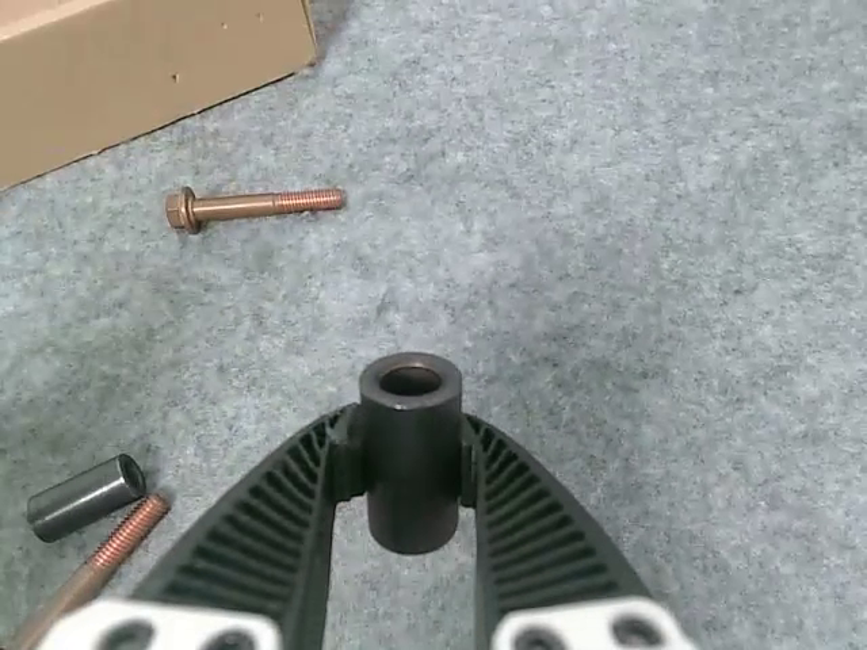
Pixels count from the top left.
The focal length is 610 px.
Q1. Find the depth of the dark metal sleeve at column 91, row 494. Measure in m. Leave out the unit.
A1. 0.216

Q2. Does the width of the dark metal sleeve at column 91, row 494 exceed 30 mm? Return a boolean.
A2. false

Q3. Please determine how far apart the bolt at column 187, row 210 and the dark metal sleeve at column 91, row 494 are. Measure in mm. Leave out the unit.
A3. 121

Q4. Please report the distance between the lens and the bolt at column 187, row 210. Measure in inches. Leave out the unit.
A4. 10.5

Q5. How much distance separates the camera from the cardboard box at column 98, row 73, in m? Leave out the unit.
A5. 0.268

